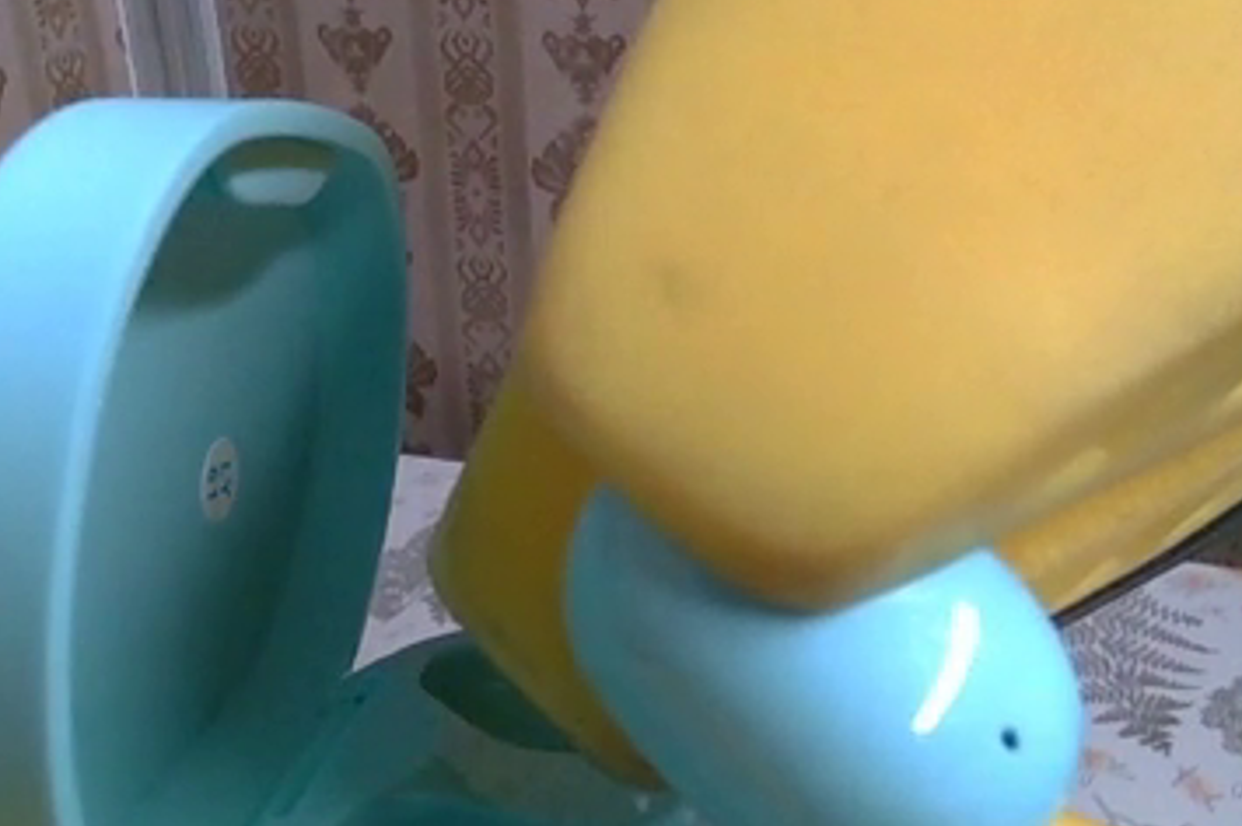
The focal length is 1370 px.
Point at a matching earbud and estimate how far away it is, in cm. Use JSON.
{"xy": [837, 733], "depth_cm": 4.8}
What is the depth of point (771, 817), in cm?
5.0
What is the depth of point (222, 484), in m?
0.07
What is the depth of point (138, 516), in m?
0.07
